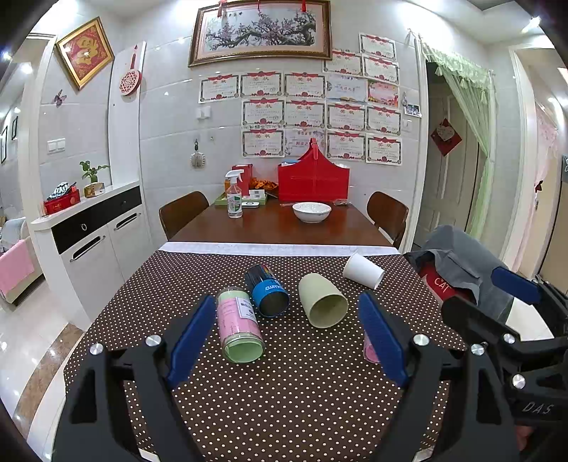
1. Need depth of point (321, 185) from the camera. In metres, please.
1.211
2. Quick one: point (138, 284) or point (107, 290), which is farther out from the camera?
point (107, 290)
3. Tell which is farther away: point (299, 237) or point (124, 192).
point (124, 192)
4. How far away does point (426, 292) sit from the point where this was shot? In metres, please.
0.463
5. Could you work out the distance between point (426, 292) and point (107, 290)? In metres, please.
1.580
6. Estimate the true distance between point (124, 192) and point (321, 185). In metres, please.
1.317
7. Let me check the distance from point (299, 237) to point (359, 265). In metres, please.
0.317
